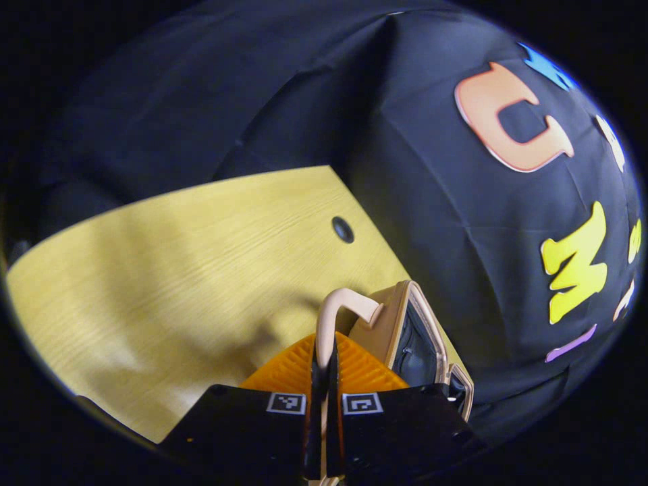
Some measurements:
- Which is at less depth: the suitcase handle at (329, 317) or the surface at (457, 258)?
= suitcase handle at (329, 317)
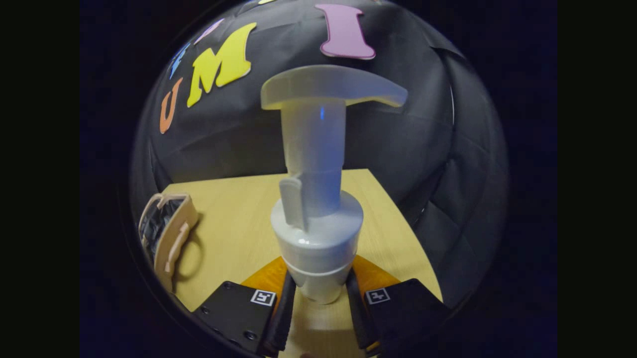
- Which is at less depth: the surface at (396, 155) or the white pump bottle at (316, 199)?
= white pump bottle at (316, 199)
